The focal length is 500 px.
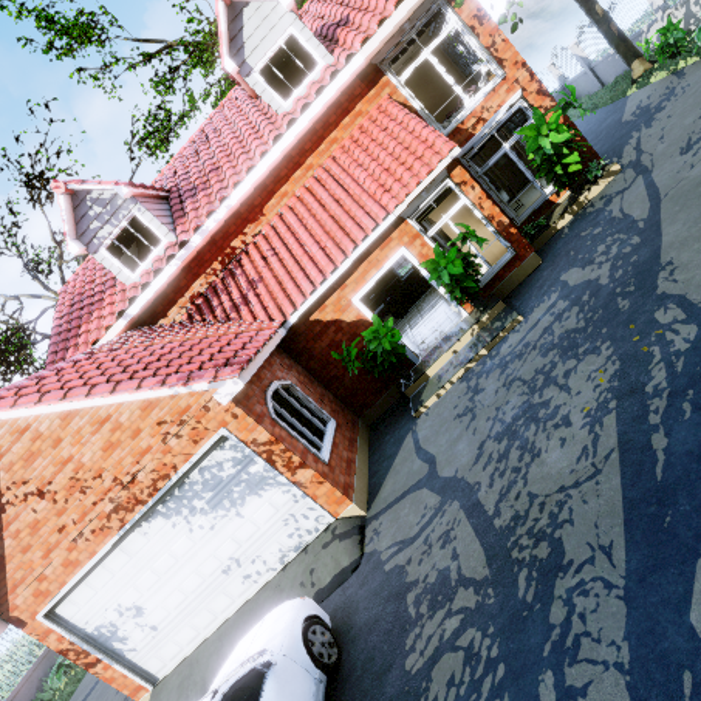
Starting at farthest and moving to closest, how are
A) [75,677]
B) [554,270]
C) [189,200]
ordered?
1. [75,677]
2. [189,200]
3. [554,270]

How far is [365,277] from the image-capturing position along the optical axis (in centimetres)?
1161

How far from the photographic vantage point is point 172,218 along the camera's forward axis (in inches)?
573

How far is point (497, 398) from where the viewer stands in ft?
26.3

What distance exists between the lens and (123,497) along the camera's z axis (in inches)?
350

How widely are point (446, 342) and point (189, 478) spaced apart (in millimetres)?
6079

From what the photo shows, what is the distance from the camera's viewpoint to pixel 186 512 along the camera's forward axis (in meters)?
9.05

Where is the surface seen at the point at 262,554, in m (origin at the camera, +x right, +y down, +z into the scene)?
(-1.57, 3.73, 9.21)

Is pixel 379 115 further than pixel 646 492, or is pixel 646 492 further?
pixel 379 115

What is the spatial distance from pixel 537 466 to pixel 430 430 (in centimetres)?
352

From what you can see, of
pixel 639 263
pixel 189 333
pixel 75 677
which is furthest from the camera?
pixel 75 677

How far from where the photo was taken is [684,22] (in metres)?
16.5

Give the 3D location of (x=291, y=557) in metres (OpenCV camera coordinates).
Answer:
(-1.03, 3.79, 9.14)

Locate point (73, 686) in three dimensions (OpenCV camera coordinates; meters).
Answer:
(-9.22, 11.35, 17.68)

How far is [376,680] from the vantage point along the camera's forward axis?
5.39 metres

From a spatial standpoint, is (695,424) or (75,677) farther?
(75,677)

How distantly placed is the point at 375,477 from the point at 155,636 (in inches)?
200

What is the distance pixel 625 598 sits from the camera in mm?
3676

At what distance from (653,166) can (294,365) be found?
30.0 ft

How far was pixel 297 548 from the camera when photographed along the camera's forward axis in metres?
9.14

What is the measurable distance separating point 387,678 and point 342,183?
34.2 ft

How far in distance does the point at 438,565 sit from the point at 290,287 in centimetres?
765
